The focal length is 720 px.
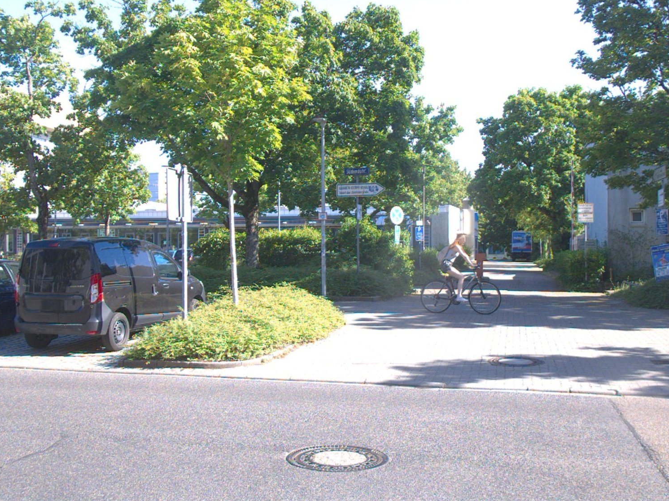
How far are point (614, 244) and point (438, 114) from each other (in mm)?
11845

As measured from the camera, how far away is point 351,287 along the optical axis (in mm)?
19246

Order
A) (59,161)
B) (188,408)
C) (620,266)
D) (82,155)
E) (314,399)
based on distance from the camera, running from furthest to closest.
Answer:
(620,266) → (82,155) → (59,161) → (314,399) → (188,408)

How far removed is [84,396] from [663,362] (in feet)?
25.2

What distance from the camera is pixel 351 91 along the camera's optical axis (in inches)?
710

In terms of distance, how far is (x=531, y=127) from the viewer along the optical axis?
47.9 meters

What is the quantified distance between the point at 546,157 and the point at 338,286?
3138cm

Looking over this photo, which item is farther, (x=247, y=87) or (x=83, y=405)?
(x=247, y=87)

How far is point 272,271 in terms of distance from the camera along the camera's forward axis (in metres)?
20.1

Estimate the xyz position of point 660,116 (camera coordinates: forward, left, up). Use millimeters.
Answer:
(19036, -8511, 3348)

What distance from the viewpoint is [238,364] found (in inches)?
402

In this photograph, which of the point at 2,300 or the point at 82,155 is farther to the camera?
the point at 82,155

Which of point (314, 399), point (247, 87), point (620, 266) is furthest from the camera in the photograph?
point (620, 266)

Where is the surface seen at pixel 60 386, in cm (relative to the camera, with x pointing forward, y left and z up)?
(881, 334, -159)

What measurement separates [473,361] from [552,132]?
131 ft

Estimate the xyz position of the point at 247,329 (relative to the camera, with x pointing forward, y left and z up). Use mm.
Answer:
(11048, 1328, -1145)

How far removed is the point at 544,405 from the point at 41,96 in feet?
67.4

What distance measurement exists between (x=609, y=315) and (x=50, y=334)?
11.2 m

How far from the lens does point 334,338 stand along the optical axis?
41.6ft

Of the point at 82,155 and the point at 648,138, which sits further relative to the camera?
the point at 82,155

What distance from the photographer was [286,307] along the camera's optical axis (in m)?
12.7

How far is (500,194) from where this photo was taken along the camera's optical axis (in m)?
48.0

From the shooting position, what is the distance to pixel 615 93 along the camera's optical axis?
60.5ft
